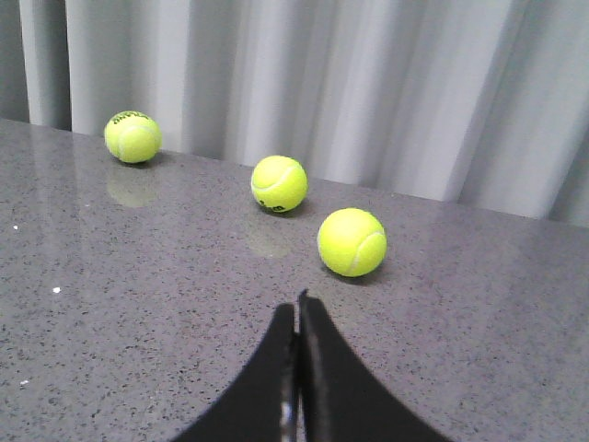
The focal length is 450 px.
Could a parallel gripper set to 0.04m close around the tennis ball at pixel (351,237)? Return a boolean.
false
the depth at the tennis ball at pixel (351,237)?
0.416m
